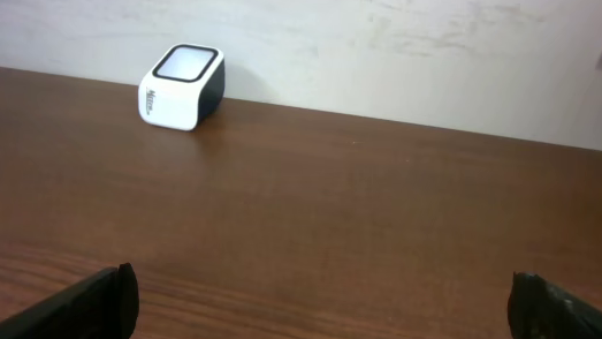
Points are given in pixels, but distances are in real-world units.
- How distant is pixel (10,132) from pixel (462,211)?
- 0.571 metres.
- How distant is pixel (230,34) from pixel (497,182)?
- 0.446 metres.
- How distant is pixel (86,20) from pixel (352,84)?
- 0.451 metres.
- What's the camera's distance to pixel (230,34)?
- 0.584 metres.
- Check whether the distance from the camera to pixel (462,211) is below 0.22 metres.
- Nope.
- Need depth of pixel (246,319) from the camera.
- 0.282 metres.
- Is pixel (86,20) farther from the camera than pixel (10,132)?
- Yep.
